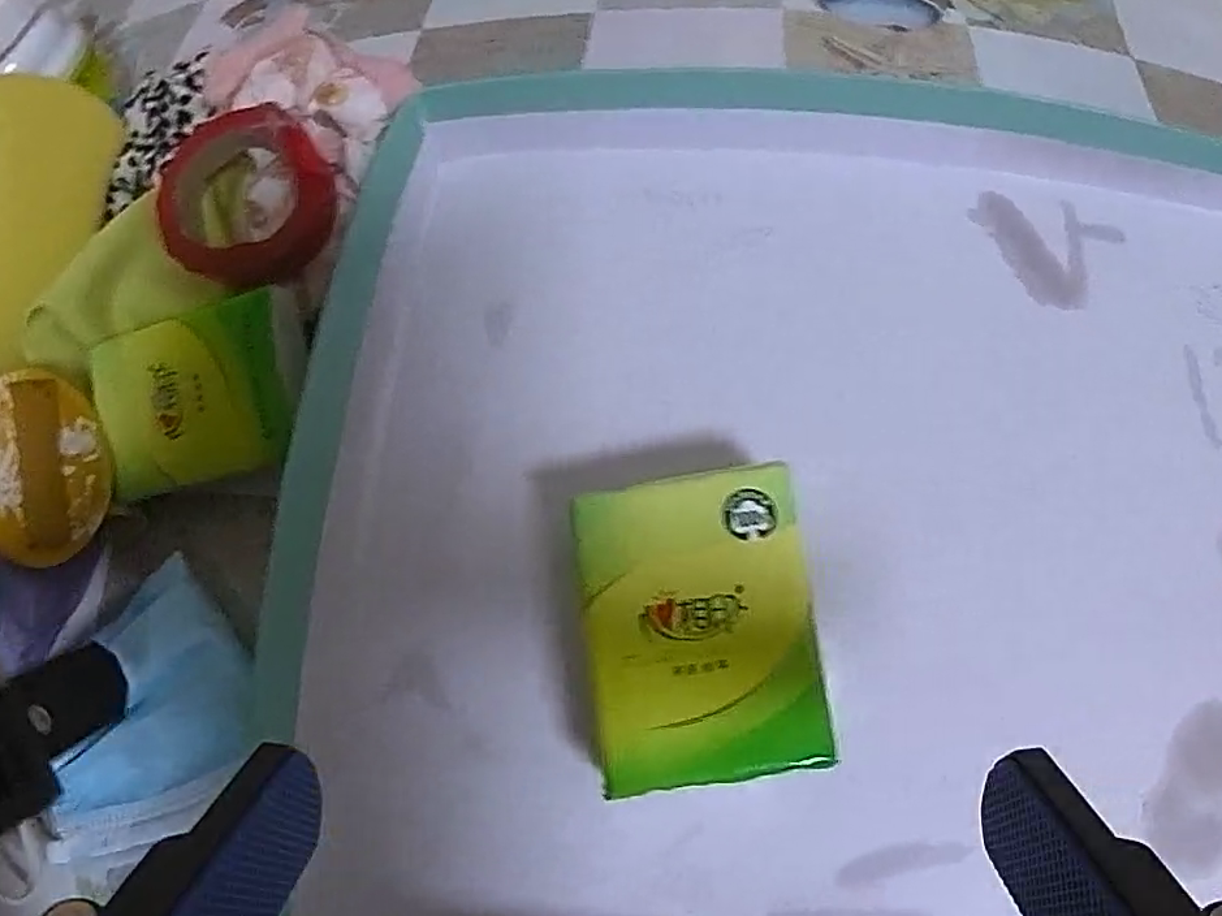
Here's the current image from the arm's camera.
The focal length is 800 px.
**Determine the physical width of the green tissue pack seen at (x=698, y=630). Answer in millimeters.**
45 millimeters.

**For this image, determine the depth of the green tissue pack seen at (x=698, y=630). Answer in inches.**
6.1 inches.

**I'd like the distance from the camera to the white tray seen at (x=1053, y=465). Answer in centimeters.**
18.0 centimeters.

